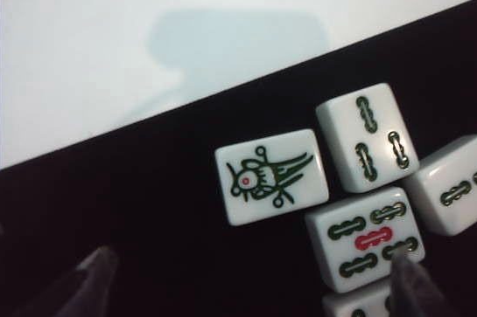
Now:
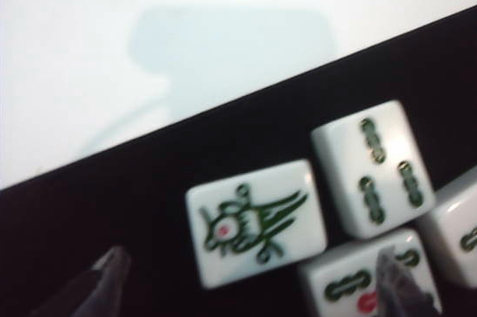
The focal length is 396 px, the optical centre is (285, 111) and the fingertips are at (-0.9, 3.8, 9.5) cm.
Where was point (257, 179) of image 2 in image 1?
[272, 142]
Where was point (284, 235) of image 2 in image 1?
[294, 186]
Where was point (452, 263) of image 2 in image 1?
[434, 214]
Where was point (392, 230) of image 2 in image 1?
[383, 187]
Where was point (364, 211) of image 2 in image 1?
[359, 171]
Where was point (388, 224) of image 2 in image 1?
[379, 182]
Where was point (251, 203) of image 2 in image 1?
[267, 161]
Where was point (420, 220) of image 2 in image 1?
[406, 179]
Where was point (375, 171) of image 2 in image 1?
[369, 139]
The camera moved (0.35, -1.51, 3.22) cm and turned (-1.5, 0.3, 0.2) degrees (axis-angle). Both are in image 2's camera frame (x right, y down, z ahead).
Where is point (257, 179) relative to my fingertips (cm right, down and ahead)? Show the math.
Same point in image 1: (272, 142)
Lens distortion: small
Without the rotation = (272, 142) rotated by (1.5, -0.3, -0.2) degrees = (270, 132)
Disparity in y = 132 - 179 = -47 px
Pixels from centre = 132 - 111 = 21 px
Depth = (focal length × move down - pixels from centre × move ahead) / disparity = (396 × (-1.51) - 21 × 3.22) / (-47) = (-597.96 - 67.62) / (-47) = -665.58 / (-47) = 14.2 cm
Right of the camera = (x - centre x) × depth / focal length = (257 - 285) × 14.2 / 396 = -1.0 cm
Down from the camera = (y - centre y) × depth / focal length = (179 - 111) × 14.2 / 396 = 2.4 cm
Offset = (right, down, depth) - fingertips = (-1.0, 2.4, 14.2) - (-0.9, 3.8, 9.5) = (-0.1, -1.4, 4.7) cm
Between the fingers? no
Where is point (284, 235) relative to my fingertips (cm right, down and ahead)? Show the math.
Same point in image 1: (294, 186)
Lens distortion: small
Without the rotation = (294, 186) rotated by (1.5, -0.3, -0.2) degrees = (292, 175)
Disparity in y = 175 - 235 = -60 px
Pixels from centre = 175 - 111 = 64 px
Depth = (focal length × move down - pixels from centre × move ahead) / disparity = (396 × (-1.51) - 64 × 3.22) / (-60) = (-597.96 - 206.08) / (-60) = -804.04 / (-60) = 13.4 cm
Right of the camera = (x - centre x) × depth / focal length = (284 - 285) × 13.4 / 396 = 0.0 cm
Down from the camera = (y - centre y) × depth / focal length = (235 - 111) × 13.4 / 396 = 4.2 cm
Offset = (right, down, depth) - fingertips = (0.0, 4.2, 13.4) - (-0.9, 3.8, 9.5) = (0.9, 0.4, 3.9) cm
Between the fingers? no
